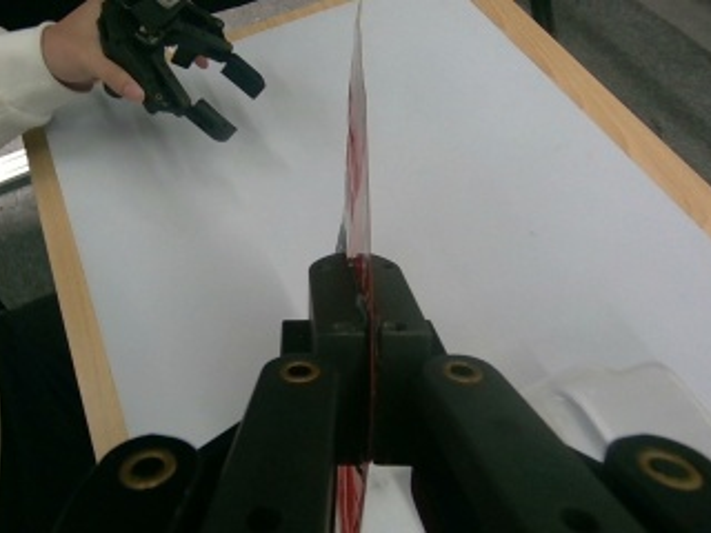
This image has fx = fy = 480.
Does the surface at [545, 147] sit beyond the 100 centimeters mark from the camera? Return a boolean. False
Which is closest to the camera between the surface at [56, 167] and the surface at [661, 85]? The surface at [56, 167].
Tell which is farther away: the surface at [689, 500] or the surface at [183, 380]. The surface at [183, 380].
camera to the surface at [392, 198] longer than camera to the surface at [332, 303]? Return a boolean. True
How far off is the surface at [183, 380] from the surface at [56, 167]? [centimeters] 26.1 centimeters.
